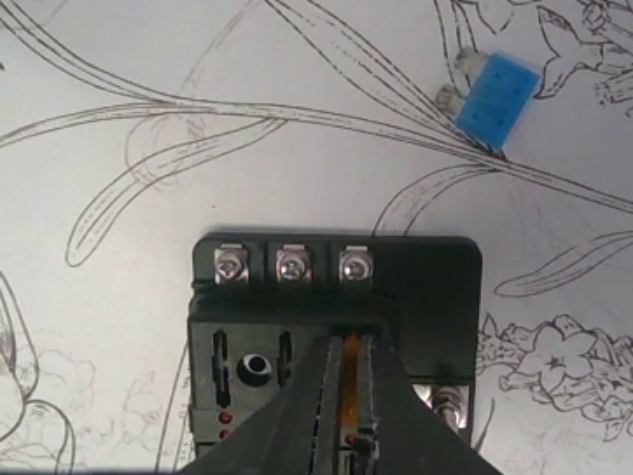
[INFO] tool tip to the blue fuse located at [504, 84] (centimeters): 7.2
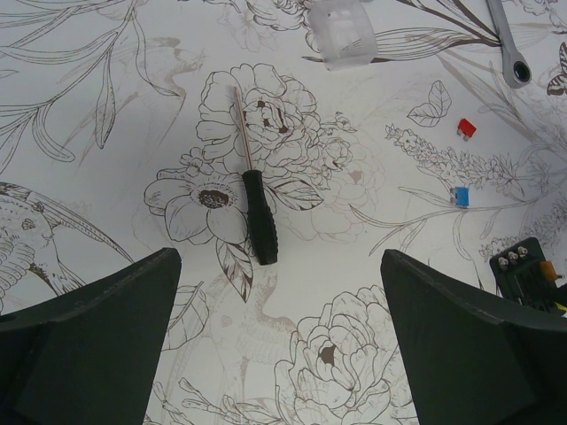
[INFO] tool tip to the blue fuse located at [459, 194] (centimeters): 27.0
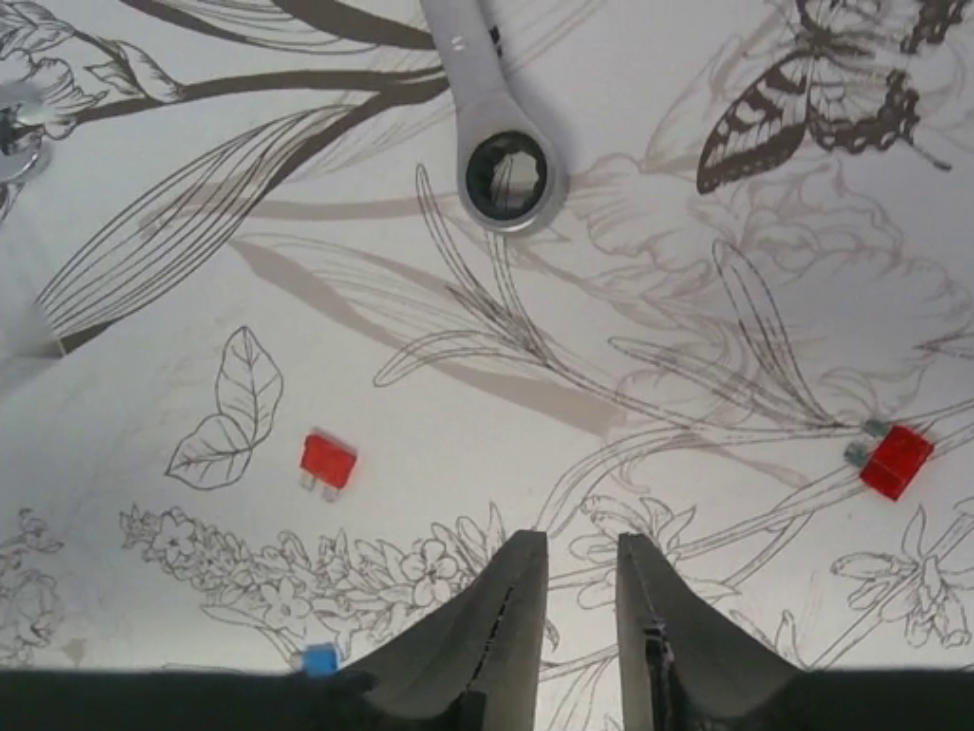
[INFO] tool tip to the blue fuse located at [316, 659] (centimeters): 15.8
